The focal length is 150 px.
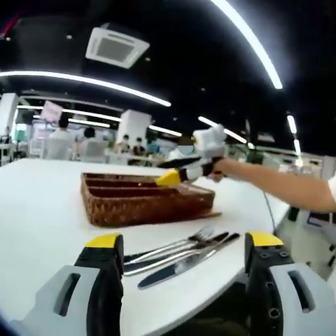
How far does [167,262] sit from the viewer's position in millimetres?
167

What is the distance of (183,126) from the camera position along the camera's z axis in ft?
15.353

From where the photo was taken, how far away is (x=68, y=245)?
0.152m

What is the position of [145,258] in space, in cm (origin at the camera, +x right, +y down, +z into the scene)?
(-3.2, 12.0, 17.2)

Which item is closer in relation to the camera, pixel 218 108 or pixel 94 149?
pixel 94 149

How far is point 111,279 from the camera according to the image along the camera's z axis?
0.061 metres

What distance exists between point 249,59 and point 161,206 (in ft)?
8.698

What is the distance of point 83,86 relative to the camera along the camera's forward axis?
3.392 m

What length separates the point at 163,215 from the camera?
0.307 meters

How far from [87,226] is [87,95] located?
196.70 inches

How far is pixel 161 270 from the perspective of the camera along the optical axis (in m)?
0.150

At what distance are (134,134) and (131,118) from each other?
50.1cm

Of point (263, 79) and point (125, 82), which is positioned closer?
point (263, 79)

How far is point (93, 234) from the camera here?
0.200 meters

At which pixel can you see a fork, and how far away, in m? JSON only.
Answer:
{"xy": [181, 245], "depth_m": 0.215}

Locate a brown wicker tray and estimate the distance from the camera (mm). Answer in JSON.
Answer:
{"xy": [142, 199], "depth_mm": 273}

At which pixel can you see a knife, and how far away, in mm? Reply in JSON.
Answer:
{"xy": [185, 264], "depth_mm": 167}

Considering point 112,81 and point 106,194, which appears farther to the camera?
point 112,81

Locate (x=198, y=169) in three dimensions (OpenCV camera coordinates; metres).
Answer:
(0.066, 0.002, 0.316)

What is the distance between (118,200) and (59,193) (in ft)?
0.759
